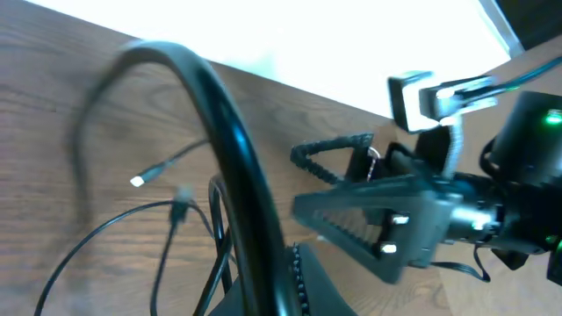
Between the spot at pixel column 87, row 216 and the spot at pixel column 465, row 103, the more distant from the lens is the spot at pixel column 87, row 216.
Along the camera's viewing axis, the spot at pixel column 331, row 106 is 75.6 centimetres out.
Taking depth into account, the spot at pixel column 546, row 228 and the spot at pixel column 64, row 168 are 46.7 centimetres apart.
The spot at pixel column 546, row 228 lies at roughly 20.8 centimetres from the camera.
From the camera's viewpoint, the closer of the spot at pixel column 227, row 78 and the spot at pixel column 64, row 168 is the spot at pixel column 64, row 168.
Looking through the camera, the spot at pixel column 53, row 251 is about 29.8 centimetres away.
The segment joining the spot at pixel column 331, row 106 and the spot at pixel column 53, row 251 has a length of 63.5 centimetres.
